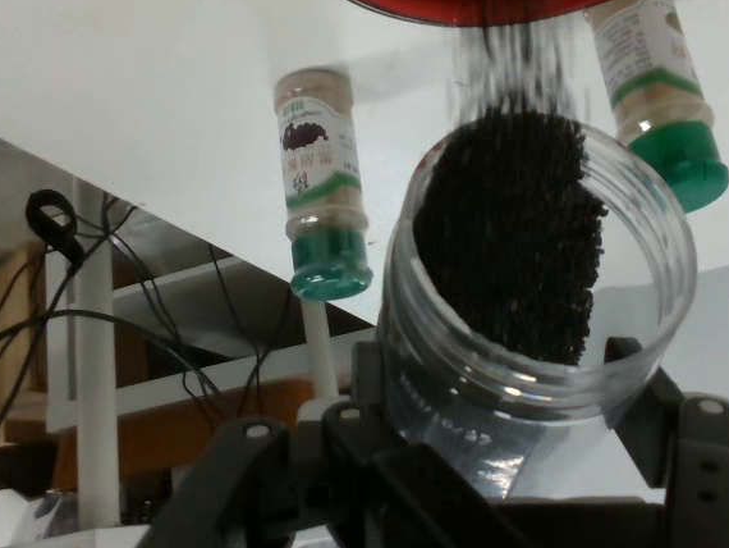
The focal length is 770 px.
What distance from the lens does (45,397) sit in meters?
1.61

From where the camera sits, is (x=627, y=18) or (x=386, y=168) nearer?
(x=627, y=18)

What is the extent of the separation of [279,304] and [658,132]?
1.31 m

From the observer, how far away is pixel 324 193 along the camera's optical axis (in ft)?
1.13

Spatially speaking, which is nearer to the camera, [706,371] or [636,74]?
[636,74]

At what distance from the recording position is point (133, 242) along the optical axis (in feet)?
5.08

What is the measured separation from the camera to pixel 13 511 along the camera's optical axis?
1.93m

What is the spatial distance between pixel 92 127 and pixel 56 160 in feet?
0.13

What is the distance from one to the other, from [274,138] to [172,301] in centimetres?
119.2

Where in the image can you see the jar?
(532, 270)

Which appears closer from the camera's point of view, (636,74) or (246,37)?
(636,74)

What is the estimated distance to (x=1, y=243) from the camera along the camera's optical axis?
167.1 cm

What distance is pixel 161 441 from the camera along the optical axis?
1.45m

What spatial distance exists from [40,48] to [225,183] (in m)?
0.14

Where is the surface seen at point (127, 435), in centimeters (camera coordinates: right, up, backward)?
(-44.8, -30.7, -147.9)

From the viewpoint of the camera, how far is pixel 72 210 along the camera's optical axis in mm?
766

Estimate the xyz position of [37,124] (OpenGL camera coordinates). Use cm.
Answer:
(-15.4, 7.1, -37.4)

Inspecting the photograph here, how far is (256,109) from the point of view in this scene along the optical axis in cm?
38.5
